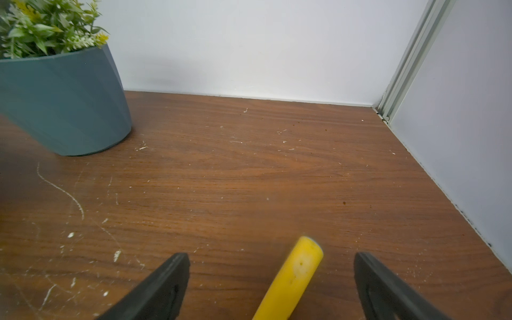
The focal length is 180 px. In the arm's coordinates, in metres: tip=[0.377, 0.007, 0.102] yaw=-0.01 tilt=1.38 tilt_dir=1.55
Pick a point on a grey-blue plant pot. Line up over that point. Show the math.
Grey-blue plant pot: pixel (63, 98)
Where the gripper would land: (261, 306)
Offset right in the image ≈ -0.237 m
Offset up in the image ≈ 0.160 m
Image right, in the arm's axes = (cos(yaw), sin(yaw)) = (cos(-0.01), sin(-0.01)) = (1.000, -0.010)
Image up, in the arm's axes = (-sin(yaw), cos(yaw)) = (0.010, 1.000)
Move = offset right × image right + offset up × image up = -0.237 × (1.000, -0.010) + 0.160 × (0.010, 1.000) = (-0.235, 0.162) m
Goal = tip + move = (0.377, 0.007) + (-0.235, 0.162) = (0.142, 0.169) m
Distance to move = √((-0.235)² + 0.162²) = 0.285 m
Lined up already (within 0.02 m)? 0.285 ≥ 0.02, so no
